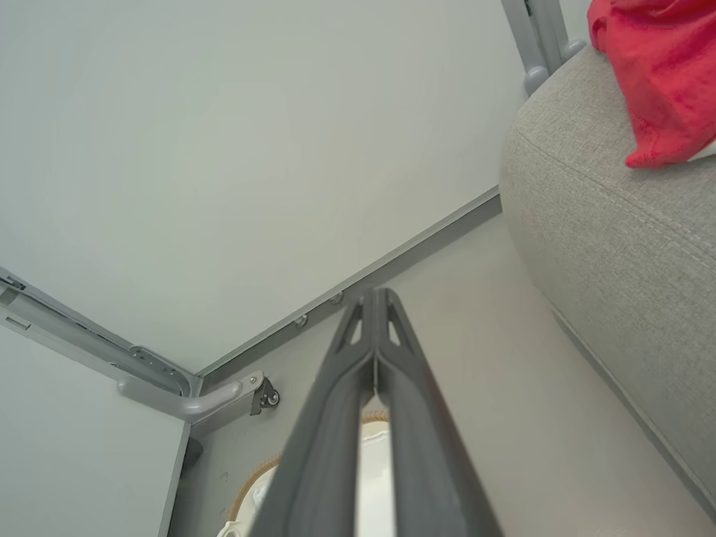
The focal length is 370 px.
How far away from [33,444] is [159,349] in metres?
0.31

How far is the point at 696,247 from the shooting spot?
0.604 feet

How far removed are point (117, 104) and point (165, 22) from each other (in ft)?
0.45

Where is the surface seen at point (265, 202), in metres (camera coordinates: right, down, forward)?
(-0.166, -0.118, 0.656)

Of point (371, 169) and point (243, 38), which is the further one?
point (371, 169)

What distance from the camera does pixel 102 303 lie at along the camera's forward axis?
739mm

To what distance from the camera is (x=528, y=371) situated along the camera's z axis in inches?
20.43

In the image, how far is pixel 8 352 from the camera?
1.888 ft

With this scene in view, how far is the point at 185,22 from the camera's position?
1.580 ft

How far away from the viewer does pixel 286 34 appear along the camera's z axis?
1.669 feet

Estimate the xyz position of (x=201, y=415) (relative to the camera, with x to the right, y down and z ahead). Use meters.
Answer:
(-0.334, 0.316, 0.782)

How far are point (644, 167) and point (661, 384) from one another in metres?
0.14

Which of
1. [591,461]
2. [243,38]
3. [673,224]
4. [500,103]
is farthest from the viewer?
[500,103]

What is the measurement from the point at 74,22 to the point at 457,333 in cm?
71.5

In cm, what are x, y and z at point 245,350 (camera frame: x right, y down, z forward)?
(-27.1, 19.9, 88.2)

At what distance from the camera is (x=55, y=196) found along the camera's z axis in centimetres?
59.6

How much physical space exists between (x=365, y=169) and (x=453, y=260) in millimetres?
261

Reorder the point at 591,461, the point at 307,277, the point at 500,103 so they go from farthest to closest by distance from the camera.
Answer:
the point at 307,277 → the point at 500,103 → the point at 591,461

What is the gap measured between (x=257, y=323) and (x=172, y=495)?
14.22 inches

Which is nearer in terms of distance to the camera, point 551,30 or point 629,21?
point 629,21

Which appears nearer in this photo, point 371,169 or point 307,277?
point 371,169

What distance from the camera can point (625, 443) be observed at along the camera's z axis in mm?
404

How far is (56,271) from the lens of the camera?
2.231 ft
